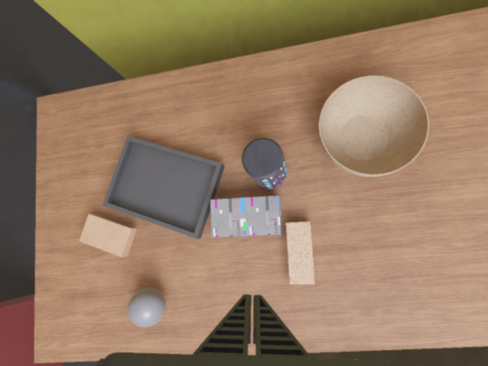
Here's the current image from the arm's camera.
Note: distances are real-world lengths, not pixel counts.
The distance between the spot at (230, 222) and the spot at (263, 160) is 137 mm.
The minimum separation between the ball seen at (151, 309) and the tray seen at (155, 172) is 111 mm.
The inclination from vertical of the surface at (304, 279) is 89°.
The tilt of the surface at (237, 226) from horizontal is 0°.
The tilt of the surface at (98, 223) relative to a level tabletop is 0°.
